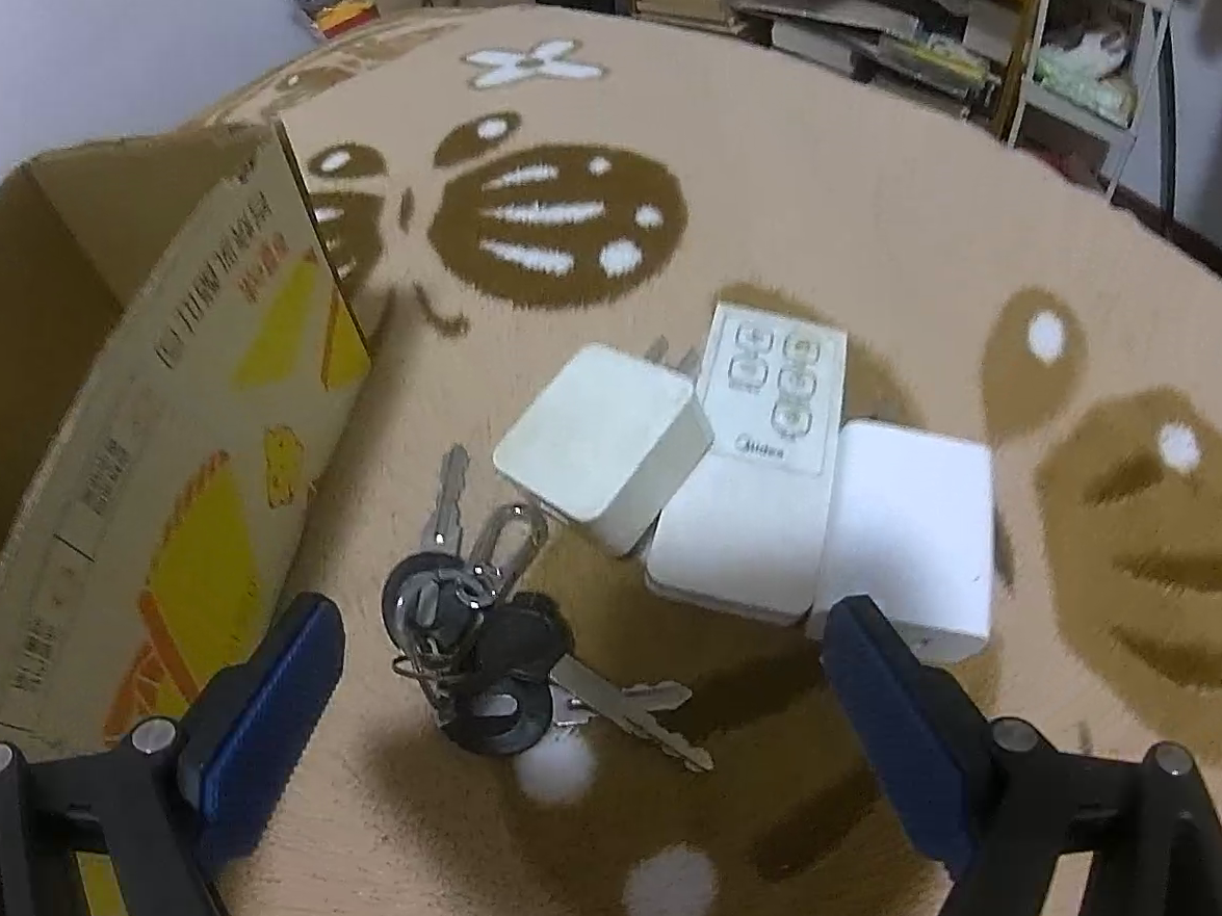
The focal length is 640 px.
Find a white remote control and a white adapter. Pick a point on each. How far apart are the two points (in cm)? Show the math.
White remote control: pixel (738, 539), depth ≈ 17.4 cm
White adapter: pixel (617, 430), depth ≈ 17.2 cm
Difference across the image ≈ 4.6 cm
Depth difference = 17.4 - 17.2 = 0.2 cm
Total distance = √(difference across the image² + depth difference²) = √(4.6² + 0.2²) = 4.6 cm
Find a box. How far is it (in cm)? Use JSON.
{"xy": [56, 505], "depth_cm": 9.4}
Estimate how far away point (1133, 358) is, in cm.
20.4
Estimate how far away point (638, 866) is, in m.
0.138
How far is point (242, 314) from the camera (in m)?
0.152
